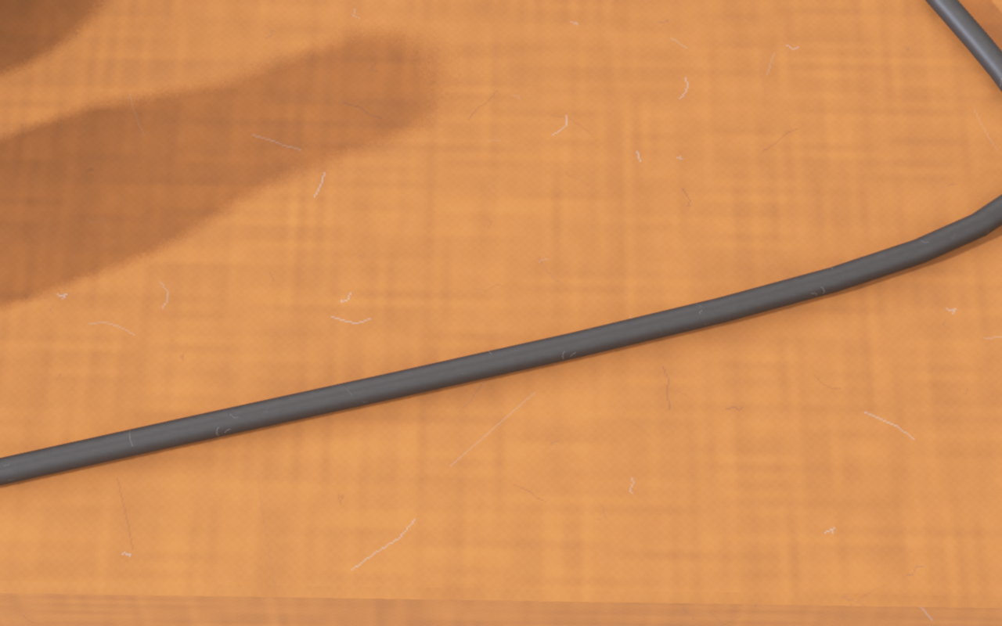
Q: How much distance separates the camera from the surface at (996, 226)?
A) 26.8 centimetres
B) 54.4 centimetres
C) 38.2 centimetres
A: B
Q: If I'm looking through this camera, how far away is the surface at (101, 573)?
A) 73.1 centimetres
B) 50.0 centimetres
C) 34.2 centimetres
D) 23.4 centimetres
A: B
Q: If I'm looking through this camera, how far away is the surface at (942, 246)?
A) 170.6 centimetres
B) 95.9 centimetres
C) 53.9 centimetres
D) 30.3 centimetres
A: C
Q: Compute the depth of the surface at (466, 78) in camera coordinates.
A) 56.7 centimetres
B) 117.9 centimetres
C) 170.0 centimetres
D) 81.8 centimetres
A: A
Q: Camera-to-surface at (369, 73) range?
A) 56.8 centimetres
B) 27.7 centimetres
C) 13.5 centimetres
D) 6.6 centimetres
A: A
